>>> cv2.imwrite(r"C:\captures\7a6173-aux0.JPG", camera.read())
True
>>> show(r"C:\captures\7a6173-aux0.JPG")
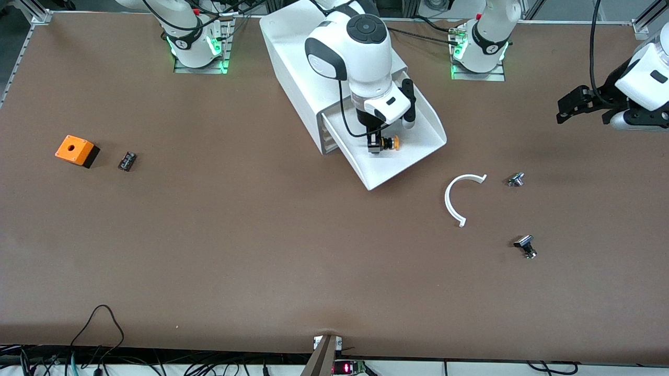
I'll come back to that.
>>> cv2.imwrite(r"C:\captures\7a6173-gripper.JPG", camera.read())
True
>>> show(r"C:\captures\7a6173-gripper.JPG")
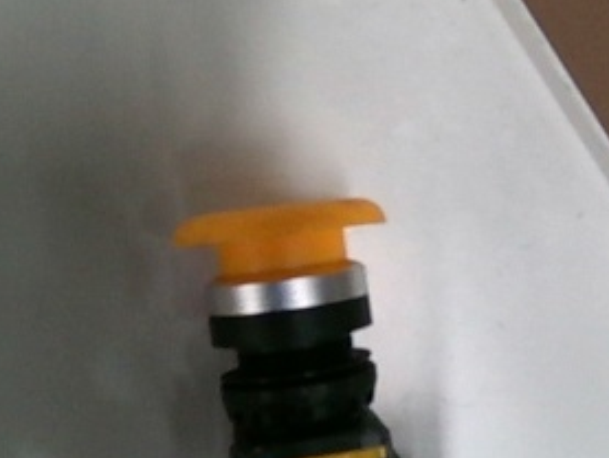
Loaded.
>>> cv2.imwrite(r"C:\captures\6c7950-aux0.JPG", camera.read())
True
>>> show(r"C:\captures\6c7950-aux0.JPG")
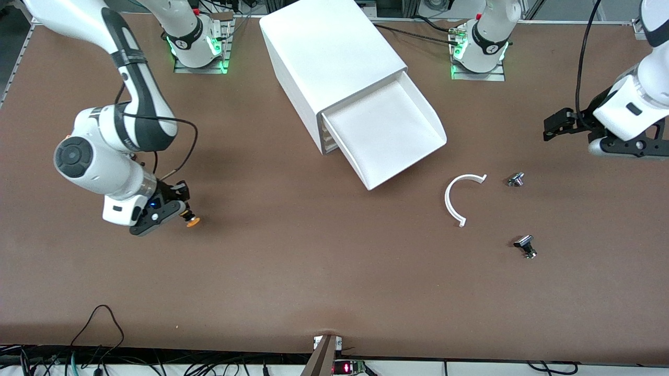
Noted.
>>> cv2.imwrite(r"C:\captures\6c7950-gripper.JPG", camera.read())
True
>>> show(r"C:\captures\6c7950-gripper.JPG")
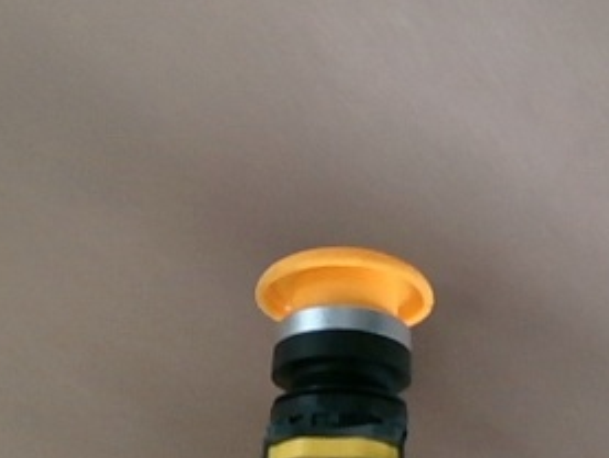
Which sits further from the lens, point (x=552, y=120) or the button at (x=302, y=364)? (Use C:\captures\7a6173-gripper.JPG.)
The farther one is point (x=552, y=120).
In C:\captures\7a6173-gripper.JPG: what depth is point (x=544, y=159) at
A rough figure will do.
Close to 18 cm.
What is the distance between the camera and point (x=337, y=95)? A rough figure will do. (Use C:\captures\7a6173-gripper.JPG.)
Maybe 18 cm.
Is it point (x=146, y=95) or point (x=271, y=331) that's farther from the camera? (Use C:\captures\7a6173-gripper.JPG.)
Point (x=146, y=95), I'd say.
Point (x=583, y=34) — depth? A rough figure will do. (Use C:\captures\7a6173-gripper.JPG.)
Roughly 39 cm.
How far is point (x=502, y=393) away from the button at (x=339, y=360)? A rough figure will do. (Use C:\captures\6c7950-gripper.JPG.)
Looks like 15 cm.
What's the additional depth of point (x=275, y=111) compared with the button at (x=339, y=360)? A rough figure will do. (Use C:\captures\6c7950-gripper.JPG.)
Point (x=275, y=111) is farther by 14 cm.
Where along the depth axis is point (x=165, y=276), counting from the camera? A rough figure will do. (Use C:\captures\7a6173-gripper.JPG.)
Point (x=165, y=276) sits about 17 cm away.
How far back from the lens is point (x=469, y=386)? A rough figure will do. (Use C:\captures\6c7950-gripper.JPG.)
About 30 cm from the camera.
